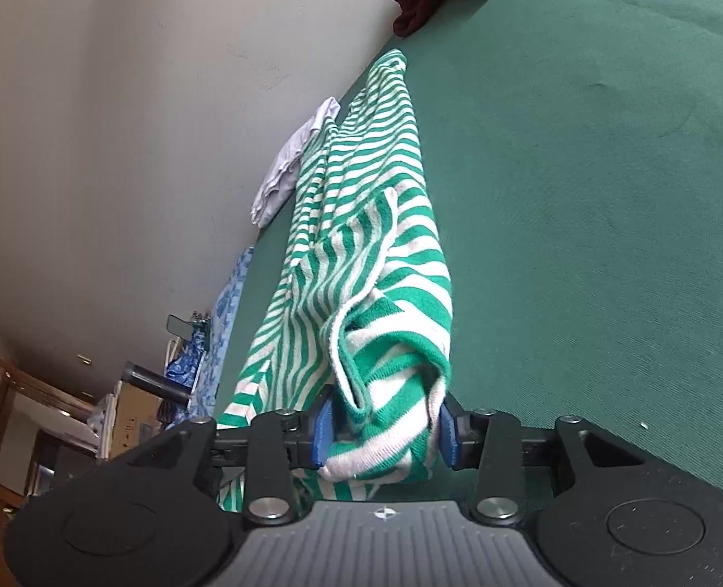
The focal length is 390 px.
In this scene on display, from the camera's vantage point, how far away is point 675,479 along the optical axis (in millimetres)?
46

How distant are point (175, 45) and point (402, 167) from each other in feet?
2.285

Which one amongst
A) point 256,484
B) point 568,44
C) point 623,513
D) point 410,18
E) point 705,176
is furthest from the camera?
point 410,18

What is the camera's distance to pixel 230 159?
84.2cm

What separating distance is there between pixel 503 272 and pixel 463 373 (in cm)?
4.9

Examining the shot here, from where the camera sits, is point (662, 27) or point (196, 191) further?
point (196, 191)

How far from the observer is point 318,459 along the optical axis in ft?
0.311

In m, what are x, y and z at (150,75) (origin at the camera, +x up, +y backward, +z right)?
(0.480, -0.661, -0.475)

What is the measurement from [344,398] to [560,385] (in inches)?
2.96

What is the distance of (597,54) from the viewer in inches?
5.97

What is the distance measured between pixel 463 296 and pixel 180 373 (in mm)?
1107

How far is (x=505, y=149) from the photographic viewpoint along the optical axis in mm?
196

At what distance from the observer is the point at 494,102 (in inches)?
8.87

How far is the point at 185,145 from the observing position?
806 mm

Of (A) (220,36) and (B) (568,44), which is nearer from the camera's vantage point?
(B) (568,44)

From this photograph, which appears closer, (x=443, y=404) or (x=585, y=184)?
(x=443, y=404)

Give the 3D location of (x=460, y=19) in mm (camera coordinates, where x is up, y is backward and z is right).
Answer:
(322, -357, 109)

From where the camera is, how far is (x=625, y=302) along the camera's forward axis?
108 mm

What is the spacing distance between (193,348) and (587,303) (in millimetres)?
1116

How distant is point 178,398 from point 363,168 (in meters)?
0.881

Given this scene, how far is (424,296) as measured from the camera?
0.540ft

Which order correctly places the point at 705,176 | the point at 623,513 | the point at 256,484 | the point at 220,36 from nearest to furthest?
the point at 623,513 < the point at 256,484 < the point at 705,176 < the point at 220,36

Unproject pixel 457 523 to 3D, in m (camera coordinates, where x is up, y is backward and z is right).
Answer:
(-0.035, -0.050, 0.014)
